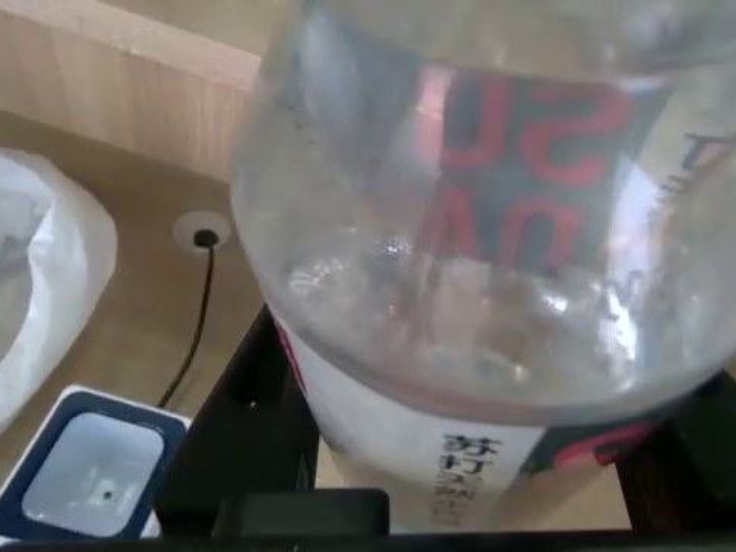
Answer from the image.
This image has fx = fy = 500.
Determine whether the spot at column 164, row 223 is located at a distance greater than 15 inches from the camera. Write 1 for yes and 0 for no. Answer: 1
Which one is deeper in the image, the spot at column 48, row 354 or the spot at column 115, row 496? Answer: The spot at column 48, row 354
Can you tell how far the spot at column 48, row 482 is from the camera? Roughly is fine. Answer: Roughly 13 inches
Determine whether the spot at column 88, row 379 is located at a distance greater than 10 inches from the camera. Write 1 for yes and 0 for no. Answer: 1
